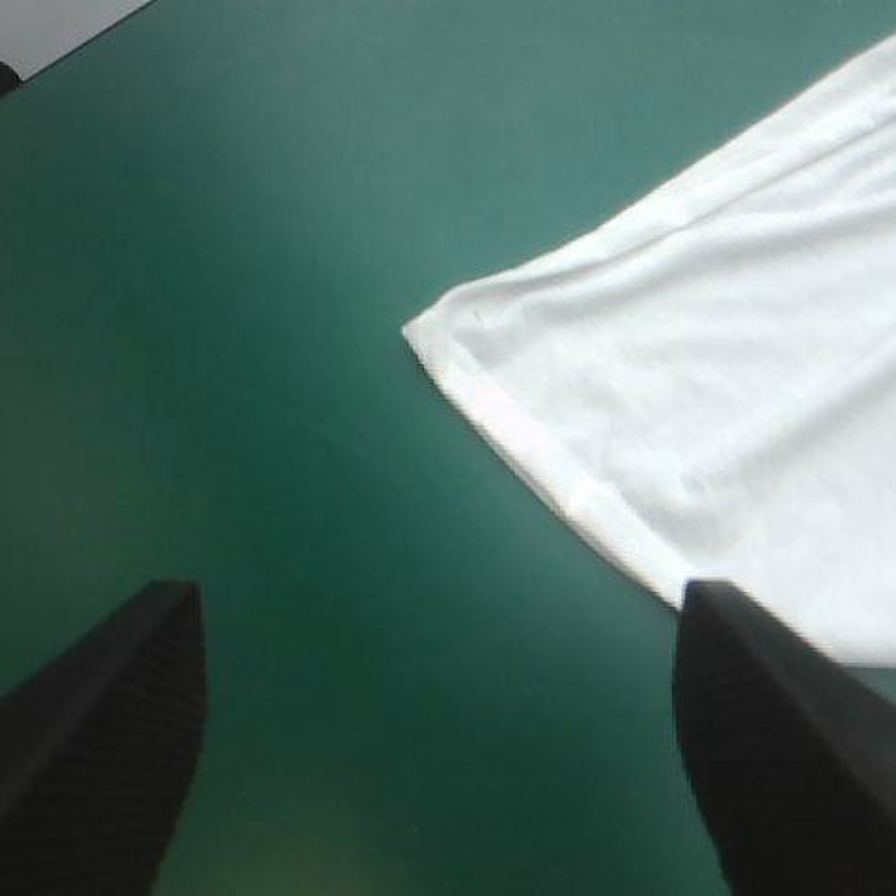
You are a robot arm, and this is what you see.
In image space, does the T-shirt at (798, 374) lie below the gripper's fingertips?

No.

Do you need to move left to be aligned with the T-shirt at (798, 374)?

No.

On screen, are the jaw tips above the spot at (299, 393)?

No.

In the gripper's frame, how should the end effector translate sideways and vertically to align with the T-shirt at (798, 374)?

It's 0.151 m right and 0.054 m down in the gripper's frame.

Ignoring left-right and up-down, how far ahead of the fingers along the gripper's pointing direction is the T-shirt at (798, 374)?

0.263 m in the pointing direction.

